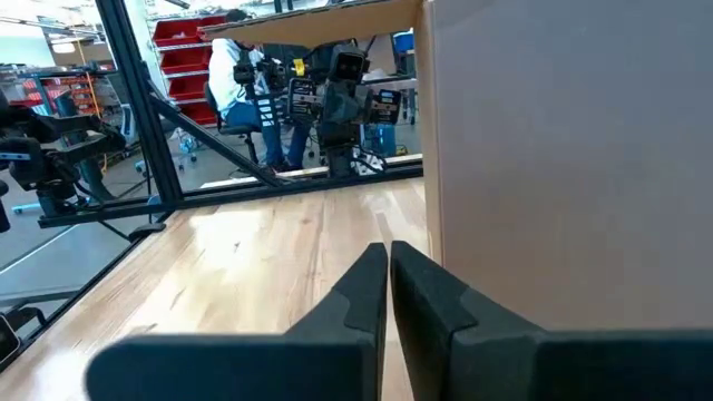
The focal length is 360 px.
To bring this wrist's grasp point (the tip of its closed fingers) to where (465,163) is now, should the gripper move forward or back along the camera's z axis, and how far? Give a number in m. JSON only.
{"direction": "forward", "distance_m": 0.088}

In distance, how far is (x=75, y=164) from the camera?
31.05 inches

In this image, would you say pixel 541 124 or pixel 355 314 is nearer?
pixel 355 314

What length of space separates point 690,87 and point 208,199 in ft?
2.539

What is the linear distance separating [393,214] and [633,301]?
1.334 feet

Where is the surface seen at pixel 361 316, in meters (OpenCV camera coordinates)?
(0.001, 0.020, 0.063)

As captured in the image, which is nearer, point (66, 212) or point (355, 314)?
point (355, 314)

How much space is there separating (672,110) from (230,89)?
2747 millimetres

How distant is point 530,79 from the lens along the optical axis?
176mm

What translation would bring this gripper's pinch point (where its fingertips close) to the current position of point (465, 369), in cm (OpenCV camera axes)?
(0.6, 0.7, -5.4)

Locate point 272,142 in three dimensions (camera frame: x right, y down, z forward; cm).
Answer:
(-61.6, -44.1, 265.4)

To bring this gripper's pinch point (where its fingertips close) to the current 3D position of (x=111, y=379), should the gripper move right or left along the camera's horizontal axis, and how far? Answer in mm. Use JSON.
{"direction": "left", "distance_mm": 34}

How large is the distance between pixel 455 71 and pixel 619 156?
0.307 ft

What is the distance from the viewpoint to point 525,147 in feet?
0.616

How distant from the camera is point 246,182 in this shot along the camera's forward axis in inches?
32.38

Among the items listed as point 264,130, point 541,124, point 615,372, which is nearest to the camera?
point 615,372

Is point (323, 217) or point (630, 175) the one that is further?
point (323, 217)

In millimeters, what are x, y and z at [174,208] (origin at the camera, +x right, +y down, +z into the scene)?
(-388, 14, 769)

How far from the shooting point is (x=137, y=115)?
67.0 centimetres

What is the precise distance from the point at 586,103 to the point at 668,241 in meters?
0.090

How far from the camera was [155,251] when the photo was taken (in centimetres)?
58.9

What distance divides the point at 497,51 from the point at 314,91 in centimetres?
48.6

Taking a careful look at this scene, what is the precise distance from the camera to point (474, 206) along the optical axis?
20.5 cm

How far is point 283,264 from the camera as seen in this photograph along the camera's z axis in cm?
49.3

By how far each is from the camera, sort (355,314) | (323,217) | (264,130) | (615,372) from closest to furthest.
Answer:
(615,372) → (355,314) → (323,217) → (264,130)

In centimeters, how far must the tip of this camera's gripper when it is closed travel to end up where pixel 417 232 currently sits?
41.8

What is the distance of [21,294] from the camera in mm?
2106
